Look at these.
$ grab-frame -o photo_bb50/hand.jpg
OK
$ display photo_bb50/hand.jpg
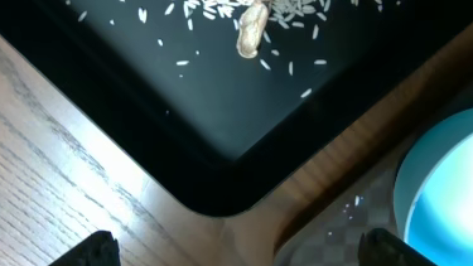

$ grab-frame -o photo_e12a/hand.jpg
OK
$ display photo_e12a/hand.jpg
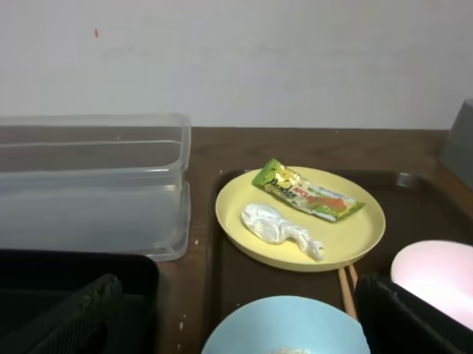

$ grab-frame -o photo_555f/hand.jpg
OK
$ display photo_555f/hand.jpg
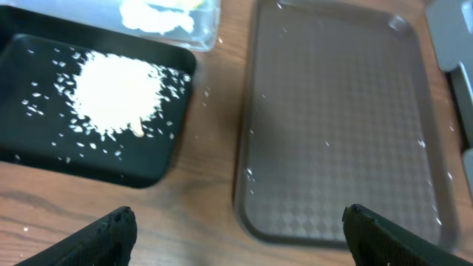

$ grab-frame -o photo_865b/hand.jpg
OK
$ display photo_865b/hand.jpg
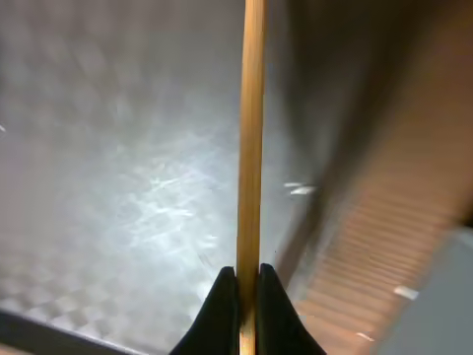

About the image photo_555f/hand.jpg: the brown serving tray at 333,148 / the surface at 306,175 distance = 5.9 centimeters
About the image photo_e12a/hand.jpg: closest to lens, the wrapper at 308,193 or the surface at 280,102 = the wrapper at 308,193
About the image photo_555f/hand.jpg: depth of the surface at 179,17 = 34.4 centimeters
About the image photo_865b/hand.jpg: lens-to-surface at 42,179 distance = 17.0 centimeters
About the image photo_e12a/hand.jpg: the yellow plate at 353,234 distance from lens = 35.0 centimeters
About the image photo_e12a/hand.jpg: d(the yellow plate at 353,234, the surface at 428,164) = 24.9 centimeters
